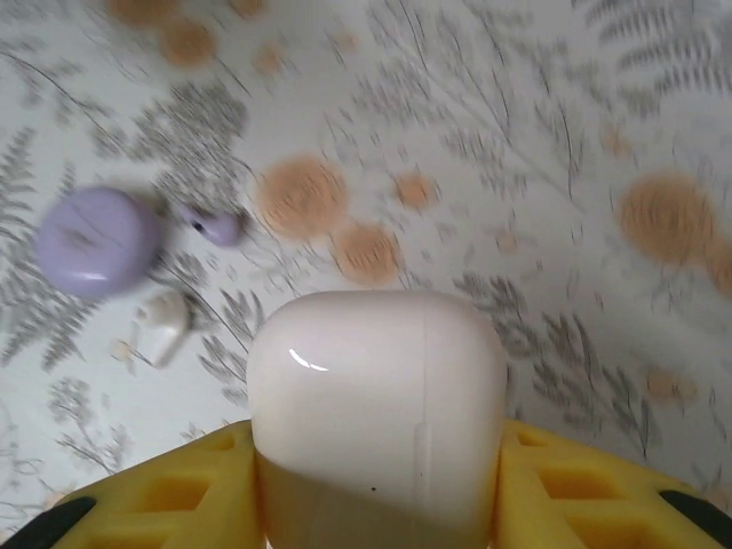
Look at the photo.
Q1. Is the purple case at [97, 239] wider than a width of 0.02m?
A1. yes

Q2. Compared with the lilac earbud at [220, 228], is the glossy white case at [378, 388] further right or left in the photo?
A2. right

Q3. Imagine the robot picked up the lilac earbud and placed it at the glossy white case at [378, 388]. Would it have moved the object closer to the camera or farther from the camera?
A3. closer

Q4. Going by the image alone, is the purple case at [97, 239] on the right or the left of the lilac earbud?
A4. left

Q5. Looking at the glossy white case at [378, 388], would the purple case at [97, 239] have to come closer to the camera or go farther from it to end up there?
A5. closer

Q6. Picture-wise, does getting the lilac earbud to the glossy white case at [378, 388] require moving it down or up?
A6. down

